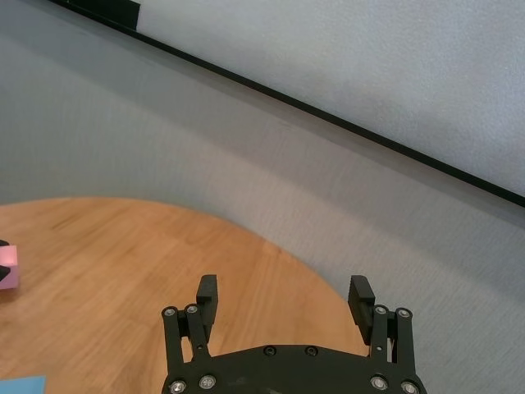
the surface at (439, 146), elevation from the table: 262 mm
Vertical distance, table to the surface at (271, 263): 0 mm
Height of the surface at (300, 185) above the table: 120 mm
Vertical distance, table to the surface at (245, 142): 145 mm
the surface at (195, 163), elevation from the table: 66 mm
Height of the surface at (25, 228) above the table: 0 mm
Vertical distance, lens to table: 293 mm
